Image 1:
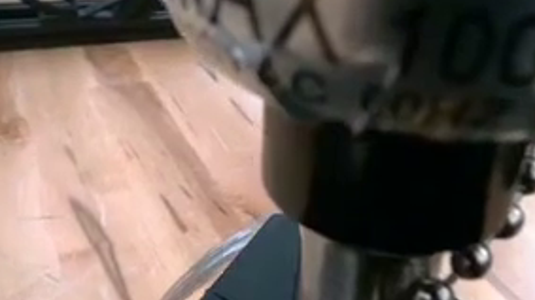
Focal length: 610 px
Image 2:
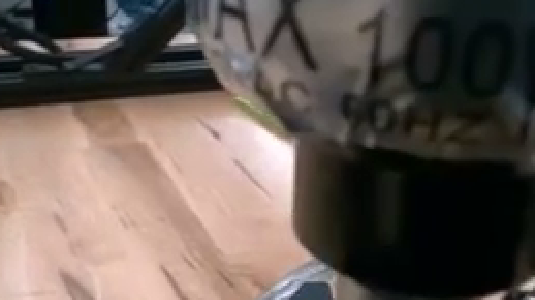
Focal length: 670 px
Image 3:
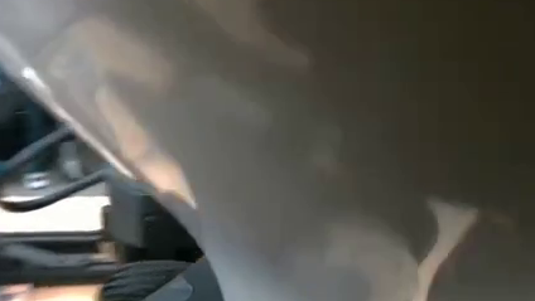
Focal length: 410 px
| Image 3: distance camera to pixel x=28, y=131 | 211.2cm |
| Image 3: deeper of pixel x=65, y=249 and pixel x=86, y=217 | pixel x=86, y=217 |
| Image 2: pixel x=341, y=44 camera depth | 5.5cm |
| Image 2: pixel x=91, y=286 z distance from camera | 27.5cm |
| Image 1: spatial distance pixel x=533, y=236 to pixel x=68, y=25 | 33.6cm |
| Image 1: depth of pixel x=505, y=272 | 26.1cm |
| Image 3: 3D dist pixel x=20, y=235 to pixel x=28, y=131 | 193.1cm |
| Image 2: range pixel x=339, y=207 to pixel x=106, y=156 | 33.7cm |
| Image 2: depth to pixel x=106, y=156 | 38.4cm |
